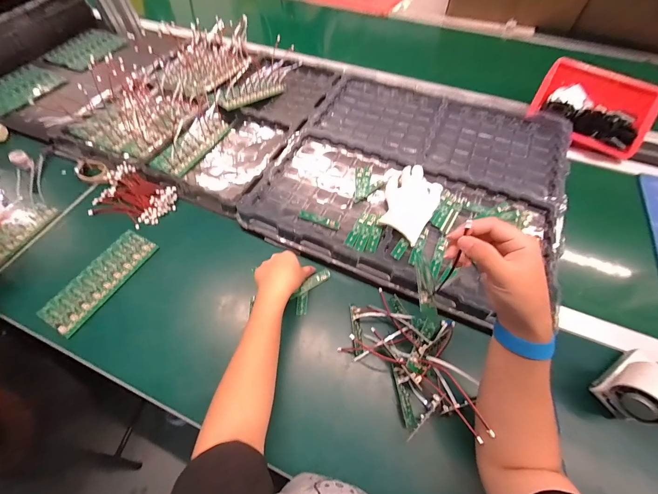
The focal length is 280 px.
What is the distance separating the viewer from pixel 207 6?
1.655 metres

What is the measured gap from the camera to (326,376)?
0.441 meters

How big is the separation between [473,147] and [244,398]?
0.672 meters

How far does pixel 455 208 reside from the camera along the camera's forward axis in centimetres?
55.4

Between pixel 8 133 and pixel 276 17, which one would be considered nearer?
pixel 8 133

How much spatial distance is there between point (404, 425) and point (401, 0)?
145.5 cm

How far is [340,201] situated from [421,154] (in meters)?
0.209

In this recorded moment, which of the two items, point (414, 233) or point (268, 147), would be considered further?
point (268, 147)

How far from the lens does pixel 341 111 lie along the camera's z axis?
28.48 inches

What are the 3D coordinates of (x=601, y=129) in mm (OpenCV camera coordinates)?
(645, -278, 670)

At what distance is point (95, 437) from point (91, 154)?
829mm

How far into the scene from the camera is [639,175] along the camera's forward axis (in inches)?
25.40

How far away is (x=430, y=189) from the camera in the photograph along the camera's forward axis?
55.3 cm

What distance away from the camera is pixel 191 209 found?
1.982 feet

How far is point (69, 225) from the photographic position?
59.8cm

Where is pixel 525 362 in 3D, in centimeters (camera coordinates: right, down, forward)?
(19.7, 11.5, 28.3)

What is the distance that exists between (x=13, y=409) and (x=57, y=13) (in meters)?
1.154

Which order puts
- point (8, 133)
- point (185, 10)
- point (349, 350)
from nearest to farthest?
point (349, 350)
point (8, 133)
point (185, 10)

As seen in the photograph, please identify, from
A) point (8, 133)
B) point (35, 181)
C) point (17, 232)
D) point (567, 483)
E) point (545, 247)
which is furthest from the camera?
point (8, 133)

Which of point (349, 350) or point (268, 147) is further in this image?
point (268, 147)

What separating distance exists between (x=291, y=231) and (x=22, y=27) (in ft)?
3.604

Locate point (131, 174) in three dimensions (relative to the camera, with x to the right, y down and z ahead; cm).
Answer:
(-42.3, -15.4, 60.7)

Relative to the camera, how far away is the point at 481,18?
1.019 m
